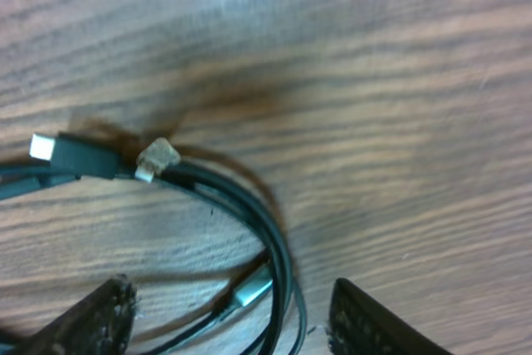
how far sideways is the black USB plug seen at x=84, y=158 from the tool tip
A. 0.057 meters to the left B. 0.057 meters to the right
A
What is the projected distance from the fingertips to the black USB plug seen at x=84, y=158 along the approach direction?
A. 0.056 meters B. 0.038 meters C. 0.026 meters D. 0.018 meters
B
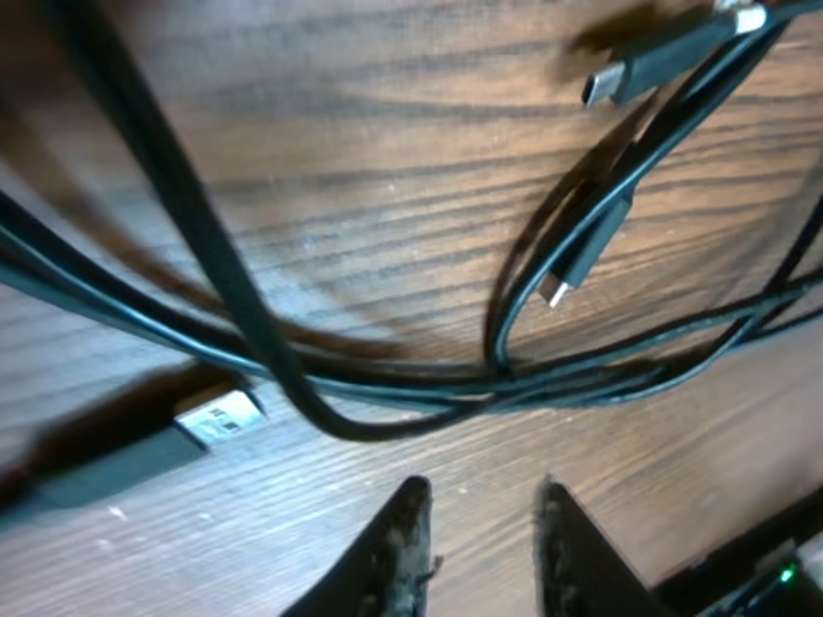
how far sideways is the black USB plug seen at x=657, y=57 from the tool tip
A. 0.033 meters to the right B. 0.033 meters to the left
A
What is the projected distance from the fingertips to the black USB plug seen at x=657, y=57 along the approach direction?
A. 0.010 meters B. 0.099 meters C. 0.022 meters D. 0.046 meters
D
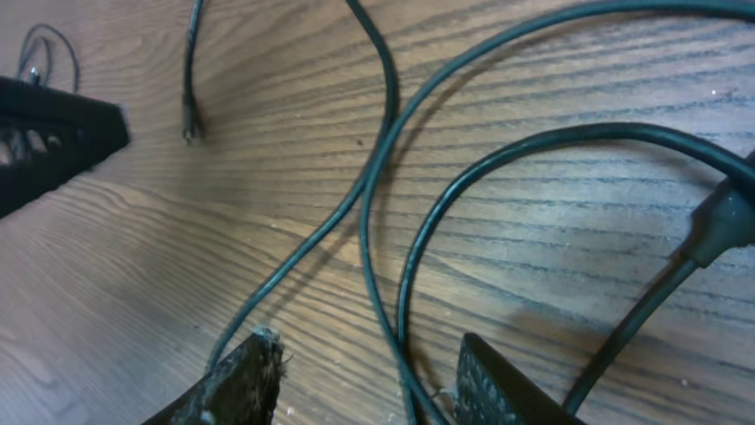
how far sideways is the small plug seen at x=722, y=231 from the tool tip
A. 0.088 meters to the left B. 0.088 meters to the right
B
What is the projected distance from the fingertips to the small plug seen at x=722, y=231 along the approach direction?
A. 0.057 meters B. 0.028 meters C. 0.116 meters D. 0.013 meters
D
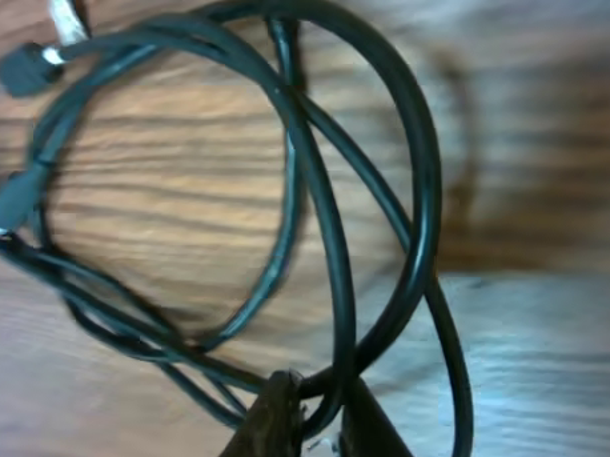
how far sideways is the small plug seen at x=28, y=71 from the tool tip
A. 0.094 meters to the left B. 0.094 meters to the right
A
What is the projected distance from the fingertips to the small plug seen at x=28, y=71 along the approach direction?
A. 0.071 meters B. 0.365 meters C. 0.122 meters D. 0.211 meters
A
